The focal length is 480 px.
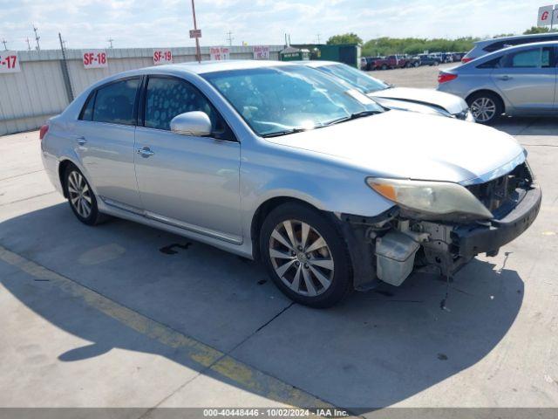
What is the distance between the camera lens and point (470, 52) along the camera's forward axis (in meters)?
12.1

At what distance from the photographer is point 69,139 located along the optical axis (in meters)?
5.21

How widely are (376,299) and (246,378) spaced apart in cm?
120

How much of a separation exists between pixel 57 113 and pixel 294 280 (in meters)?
14.3

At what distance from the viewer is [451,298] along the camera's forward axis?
3447 millimetres

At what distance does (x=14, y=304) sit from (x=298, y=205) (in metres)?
2.45

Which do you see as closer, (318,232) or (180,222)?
(318,232)

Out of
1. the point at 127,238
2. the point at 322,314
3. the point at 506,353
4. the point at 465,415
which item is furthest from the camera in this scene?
the point at 127,238

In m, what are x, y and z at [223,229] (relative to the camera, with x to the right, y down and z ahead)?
(-0.44, 0.16, 3.81)

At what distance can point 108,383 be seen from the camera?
9.21 feet

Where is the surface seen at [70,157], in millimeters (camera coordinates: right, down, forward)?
(-2270, -564, 5238)

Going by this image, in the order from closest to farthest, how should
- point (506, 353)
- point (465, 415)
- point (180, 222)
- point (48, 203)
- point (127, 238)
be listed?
point (465, 415) → point (506, 353) → point (180, 222) → point (127, 238) → point (48, 203)

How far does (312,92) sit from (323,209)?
58.8 inches

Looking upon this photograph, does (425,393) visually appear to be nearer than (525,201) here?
Yes

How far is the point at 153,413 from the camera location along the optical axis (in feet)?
8.41

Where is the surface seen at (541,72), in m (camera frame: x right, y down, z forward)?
(4.91, -2.57, 9.00)

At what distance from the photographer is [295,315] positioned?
11.1 ft

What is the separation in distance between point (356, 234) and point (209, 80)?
1792 mm

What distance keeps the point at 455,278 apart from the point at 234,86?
229 centimetres

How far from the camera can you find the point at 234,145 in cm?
354

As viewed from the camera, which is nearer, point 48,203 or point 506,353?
point 506,353

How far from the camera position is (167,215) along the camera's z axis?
14.0 ft

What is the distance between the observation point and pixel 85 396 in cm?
272
